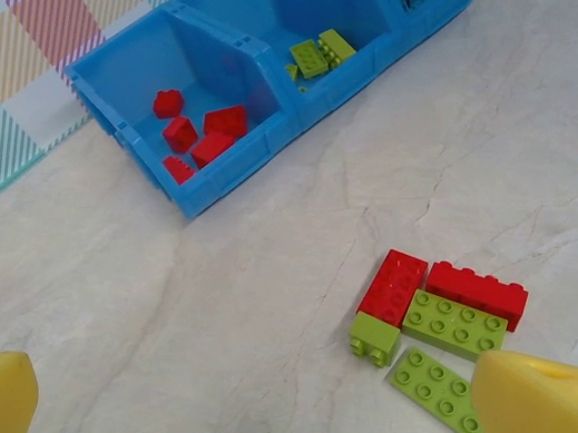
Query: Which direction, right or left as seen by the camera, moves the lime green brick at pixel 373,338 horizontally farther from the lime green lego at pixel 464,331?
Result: left
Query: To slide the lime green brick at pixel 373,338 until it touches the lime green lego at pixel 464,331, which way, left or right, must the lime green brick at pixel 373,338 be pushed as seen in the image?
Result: right
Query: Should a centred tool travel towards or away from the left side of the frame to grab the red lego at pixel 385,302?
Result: away from
